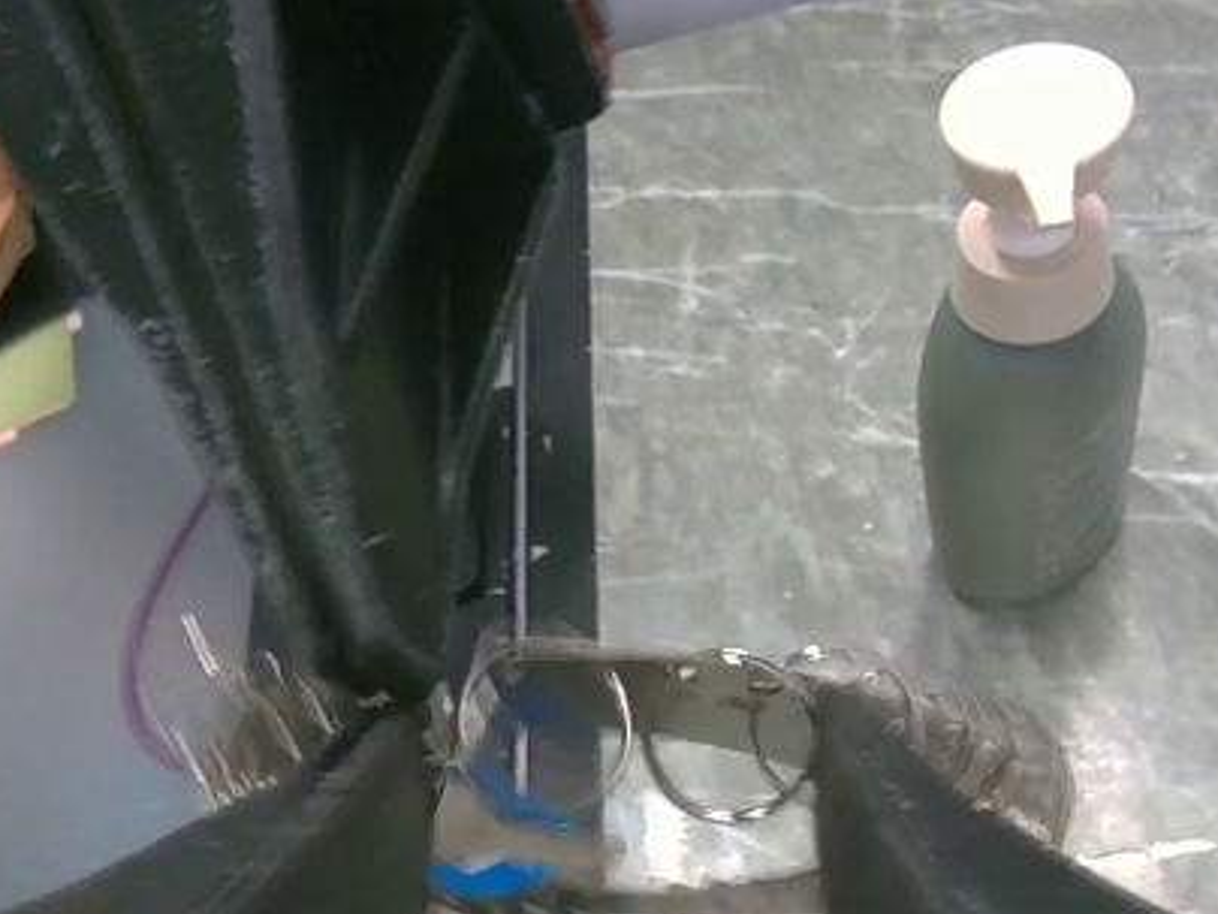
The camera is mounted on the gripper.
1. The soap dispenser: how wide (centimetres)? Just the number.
6.5
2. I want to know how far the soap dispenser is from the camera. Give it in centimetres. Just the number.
34.5
